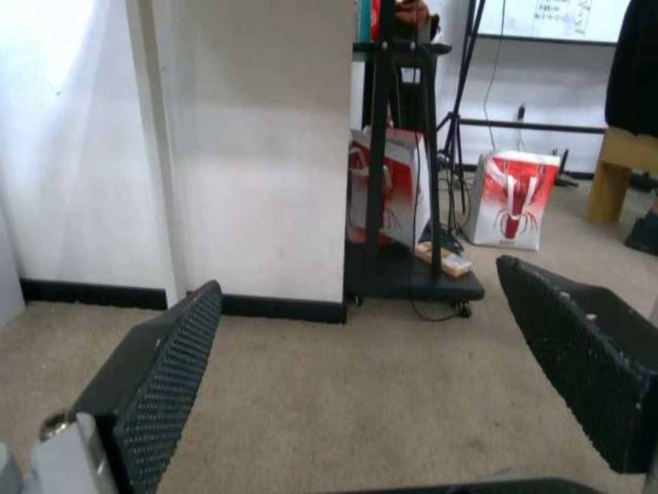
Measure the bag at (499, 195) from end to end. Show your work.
Real size ≈ 29.1 cm
Edge pixels: (474, 190), (544, 206)
Apparent size = √((544 − 474)² + (206 − 190)²) = 72 px
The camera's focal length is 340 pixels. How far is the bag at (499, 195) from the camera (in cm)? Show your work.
Distance = focal length × real size / apparent size = 340 × 29.1 / 72 = 137.4 cm
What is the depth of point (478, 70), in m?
2.650
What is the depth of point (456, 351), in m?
0.885
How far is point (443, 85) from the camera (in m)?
2.620
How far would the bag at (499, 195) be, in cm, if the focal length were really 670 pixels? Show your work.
Distance = focal length × real size / apparent size = 670 × 29.1 / 72 = 270.8 cm
